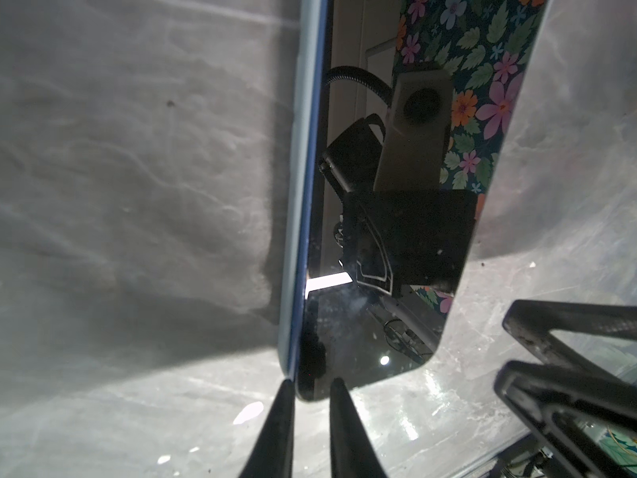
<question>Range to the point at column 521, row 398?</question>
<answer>approx. 9.1 cm</answer>
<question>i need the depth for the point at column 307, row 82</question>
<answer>approx. 7.0 cm</answer>
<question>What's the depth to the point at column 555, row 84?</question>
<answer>approx. 10.9 cm</answer>
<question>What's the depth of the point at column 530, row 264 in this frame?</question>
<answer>approx. 16.0 cm</answer>
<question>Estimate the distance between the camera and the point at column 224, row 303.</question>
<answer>approx. 8.7 cm</answer>
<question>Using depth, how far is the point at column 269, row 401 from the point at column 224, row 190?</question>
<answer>approx. 9.0 cm</answer>
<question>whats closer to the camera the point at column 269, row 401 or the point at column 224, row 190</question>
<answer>the point at column 224, row 190</answer>
